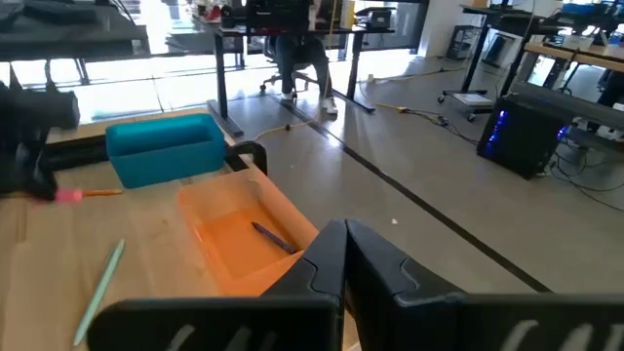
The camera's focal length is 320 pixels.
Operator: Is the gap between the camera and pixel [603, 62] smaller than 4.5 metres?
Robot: yes
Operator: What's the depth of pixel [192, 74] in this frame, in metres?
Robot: 3.52 metres
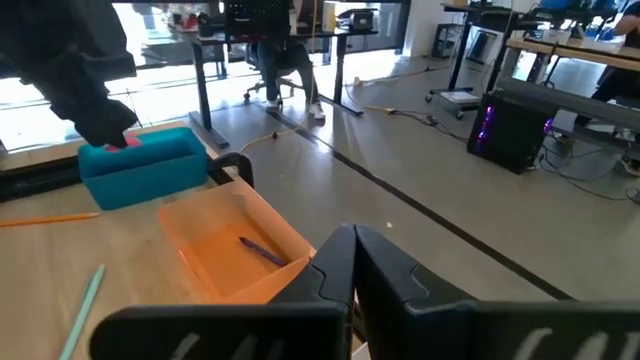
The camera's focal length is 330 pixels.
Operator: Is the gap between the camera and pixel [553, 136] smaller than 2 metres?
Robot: no
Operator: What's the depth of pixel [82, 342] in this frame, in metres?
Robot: 0.34 metres
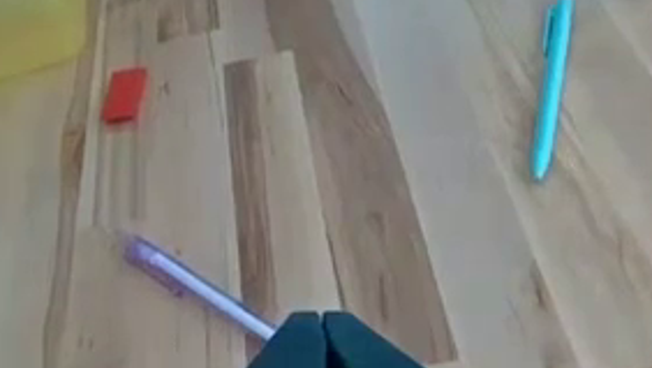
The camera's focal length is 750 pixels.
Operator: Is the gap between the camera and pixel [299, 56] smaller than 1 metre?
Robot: yes
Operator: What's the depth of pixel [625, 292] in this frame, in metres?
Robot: 0.32 metres
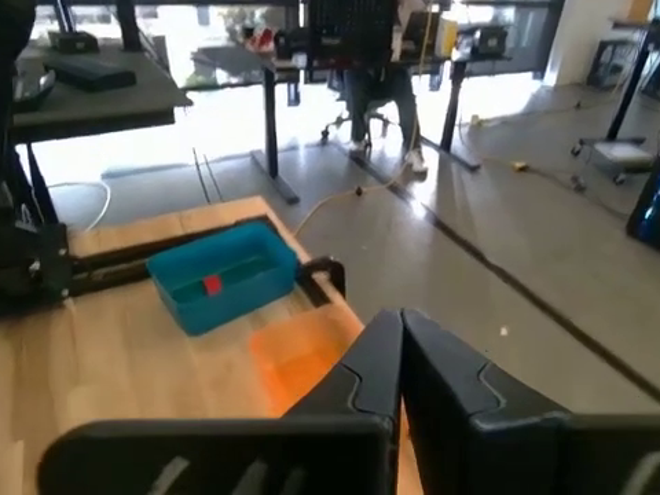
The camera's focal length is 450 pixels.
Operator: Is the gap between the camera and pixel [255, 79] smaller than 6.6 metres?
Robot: yes
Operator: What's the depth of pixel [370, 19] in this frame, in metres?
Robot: 2.25 metres
